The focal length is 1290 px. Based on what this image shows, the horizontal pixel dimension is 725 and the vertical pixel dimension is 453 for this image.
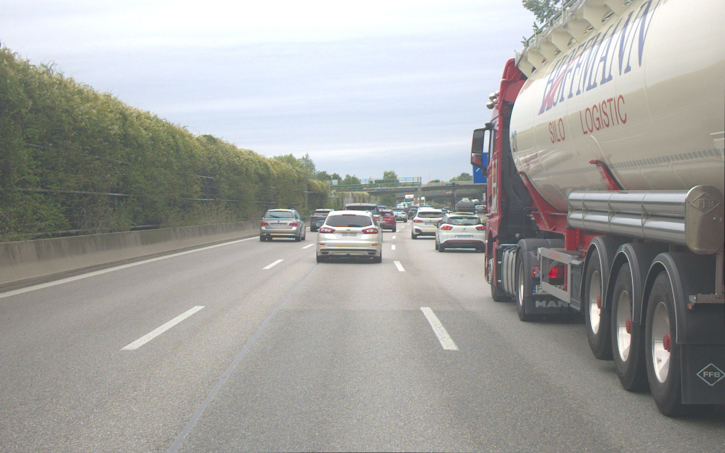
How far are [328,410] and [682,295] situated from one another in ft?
9.10

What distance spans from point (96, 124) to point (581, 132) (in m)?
21.1

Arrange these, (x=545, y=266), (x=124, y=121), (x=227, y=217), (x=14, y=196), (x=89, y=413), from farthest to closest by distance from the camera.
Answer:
(x=227, y=217), (x=124, y=121), (x=14, y=196), (x=545, y=266), (x=89, y=413)

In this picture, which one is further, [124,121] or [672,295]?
[124,121]

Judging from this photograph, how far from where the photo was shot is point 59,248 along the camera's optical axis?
2797cm

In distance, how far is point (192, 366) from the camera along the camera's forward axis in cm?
1235

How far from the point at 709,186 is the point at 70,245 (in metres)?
21.3

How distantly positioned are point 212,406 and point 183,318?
25.0 ft

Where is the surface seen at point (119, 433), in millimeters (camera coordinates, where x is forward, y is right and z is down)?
(8809, -1642, 1430)

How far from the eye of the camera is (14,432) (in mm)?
8809

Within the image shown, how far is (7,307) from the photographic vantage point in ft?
62.3

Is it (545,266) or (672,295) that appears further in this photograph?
(545,266)

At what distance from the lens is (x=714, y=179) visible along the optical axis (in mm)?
9207

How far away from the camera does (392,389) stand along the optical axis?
35.9 ft

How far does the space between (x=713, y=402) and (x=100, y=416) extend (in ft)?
14.2

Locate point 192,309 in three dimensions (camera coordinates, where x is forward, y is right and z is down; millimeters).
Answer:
(19035, -2459, 1276)

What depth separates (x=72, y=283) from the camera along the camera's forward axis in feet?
82.8

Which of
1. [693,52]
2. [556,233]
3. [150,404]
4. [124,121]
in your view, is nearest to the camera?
[693,52]

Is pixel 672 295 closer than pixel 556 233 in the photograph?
Yes

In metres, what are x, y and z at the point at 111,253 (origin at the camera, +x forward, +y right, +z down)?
(33.00, -6.35, 0.81)

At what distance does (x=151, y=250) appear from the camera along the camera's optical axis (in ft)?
125

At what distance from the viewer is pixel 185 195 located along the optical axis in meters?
48.3

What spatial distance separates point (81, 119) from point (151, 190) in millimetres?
10532
